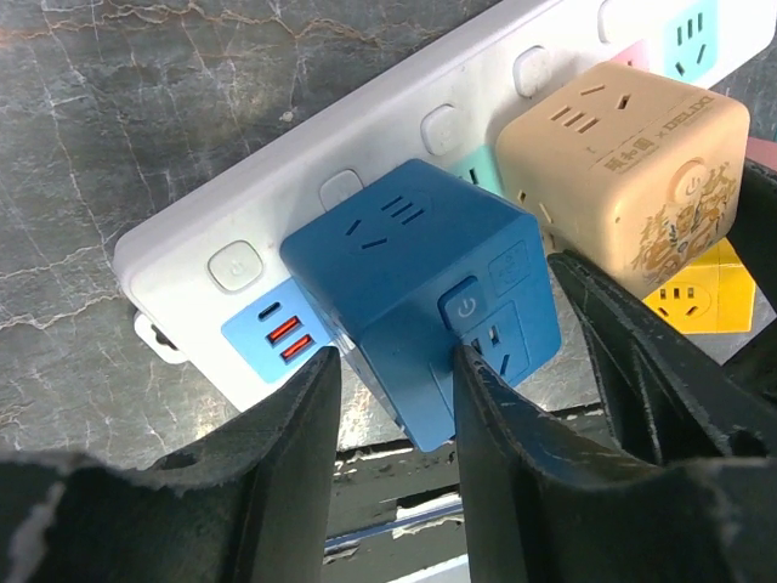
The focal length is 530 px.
Input: gripper aperture needed for the blue cube plug at (415, 264) in inches? Just the number.
Output: 2.3
Input: The yellow plug at (622, 154) is how far from the camera in inches? Just the number.
Output: 5.9
Input: Quick one: depth of the blue cube plug at (415, 264) in inches? Just the number.
Output: 5.4
